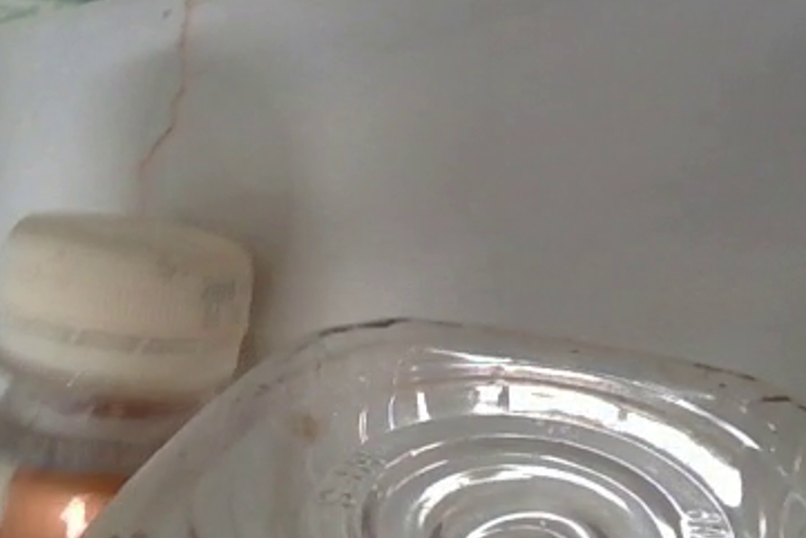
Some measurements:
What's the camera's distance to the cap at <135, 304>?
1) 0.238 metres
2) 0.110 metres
2) 0.110 metres
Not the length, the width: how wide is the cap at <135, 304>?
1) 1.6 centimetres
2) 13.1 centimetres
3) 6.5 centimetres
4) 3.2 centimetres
4) 3.2 centimetres
